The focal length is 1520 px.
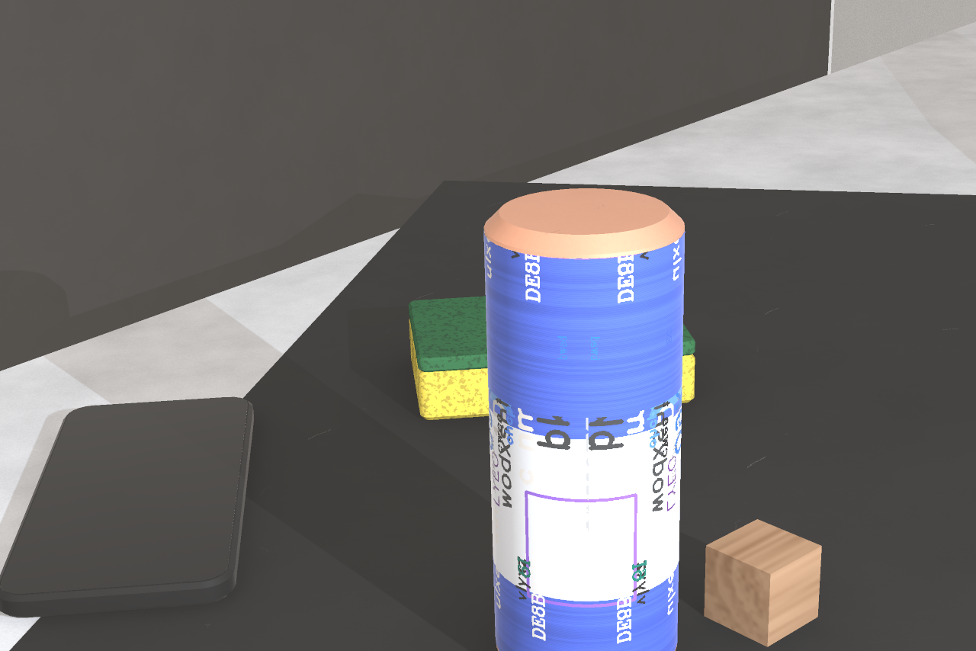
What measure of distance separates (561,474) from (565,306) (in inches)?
1.84

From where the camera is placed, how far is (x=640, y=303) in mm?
384

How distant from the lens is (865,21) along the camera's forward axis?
1.881 m

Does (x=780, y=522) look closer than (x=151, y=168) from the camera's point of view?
Yes

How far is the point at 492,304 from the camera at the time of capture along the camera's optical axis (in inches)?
15.70

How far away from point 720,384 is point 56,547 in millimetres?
280

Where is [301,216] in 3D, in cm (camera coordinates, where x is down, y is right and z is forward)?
(-8.3, -14.3, 116.0)

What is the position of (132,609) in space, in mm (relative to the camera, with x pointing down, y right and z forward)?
(89, -111, 474)

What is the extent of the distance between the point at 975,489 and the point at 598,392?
0.211m

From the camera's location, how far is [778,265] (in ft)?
2.571

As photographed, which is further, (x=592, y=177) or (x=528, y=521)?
(x=592, y=177)

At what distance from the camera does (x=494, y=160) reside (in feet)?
4.386

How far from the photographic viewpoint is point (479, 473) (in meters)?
0.560

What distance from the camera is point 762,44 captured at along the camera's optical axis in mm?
1680

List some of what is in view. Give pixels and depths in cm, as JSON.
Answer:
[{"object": "can", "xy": [585, 419], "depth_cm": 39.1}]

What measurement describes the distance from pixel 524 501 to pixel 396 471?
0.163 meters

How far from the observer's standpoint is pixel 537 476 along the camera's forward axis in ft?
1.316
